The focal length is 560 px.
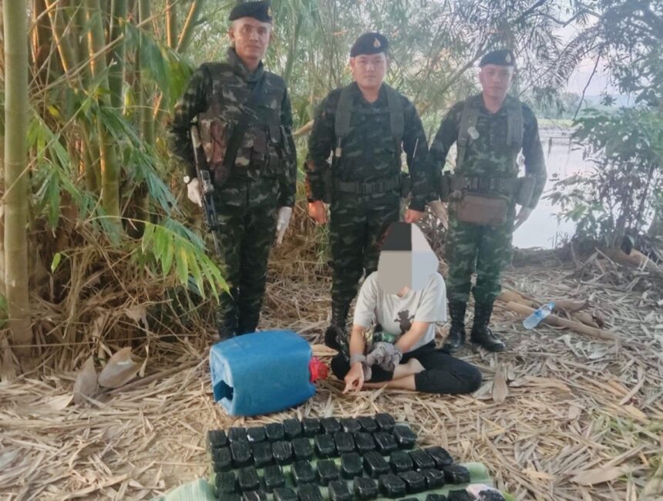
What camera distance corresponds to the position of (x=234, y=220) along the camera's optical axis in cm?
282

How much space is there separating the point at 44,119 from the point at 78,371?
124cm

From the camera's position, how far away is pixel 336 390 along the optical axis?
271 centimetres

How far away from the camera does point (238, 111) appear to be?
2705mm

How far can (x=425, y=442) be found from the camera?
7.60 ft

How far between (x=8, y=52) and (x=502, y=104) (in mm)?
2347

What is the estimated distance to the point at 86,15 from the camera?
8.55ft

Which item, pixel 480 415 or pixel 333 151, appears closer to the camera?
pixel 480 415

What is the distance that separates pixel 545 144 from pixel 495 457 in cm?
327

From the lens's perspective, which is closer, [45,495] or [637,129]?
[45,495]

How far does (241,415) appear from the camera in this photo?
7.98 feet

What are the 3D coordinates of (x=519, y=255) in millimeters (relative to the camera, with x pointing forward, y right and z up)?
(5090, 1700, -45)

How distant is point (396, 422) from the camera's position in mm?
2404

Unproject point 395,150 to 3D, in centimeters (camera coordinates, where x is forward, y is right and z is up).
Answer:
(302, 35, 54)

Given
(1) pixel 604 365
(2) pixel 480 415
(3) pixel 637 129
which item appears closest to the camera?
(2) pixel 480 415

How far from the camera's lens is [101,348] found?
9.28 feet

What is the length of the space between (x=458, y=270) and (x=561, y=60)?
74.8 inches

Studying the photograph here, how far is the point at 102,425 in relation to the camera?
2361 mm

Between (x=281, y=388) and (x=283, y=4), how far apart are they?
2.06 m

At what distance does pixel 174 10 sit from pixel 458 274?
2.15 metres

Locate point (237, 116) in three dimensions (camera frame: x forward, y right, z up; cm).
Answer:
(271, -45, 65)

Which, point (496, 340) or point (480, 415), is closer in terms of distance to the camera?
point (480, 415)

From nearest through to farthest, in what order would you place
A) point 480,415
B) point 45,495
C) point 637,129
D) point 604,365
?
point 45,495 → point 480,415 → point 604,365 → point 637,129
